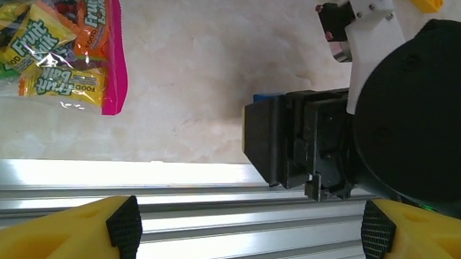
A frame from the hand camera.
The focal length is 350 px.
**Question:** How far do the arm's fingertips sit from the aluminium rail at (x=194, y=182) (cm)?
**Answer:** approx 19.9 centimetres

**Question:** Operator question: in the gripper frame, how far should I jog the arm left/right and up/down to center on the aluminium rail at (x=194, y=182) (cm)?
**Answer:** 4.6 centimetres to the left, then 12.1 centimetres down

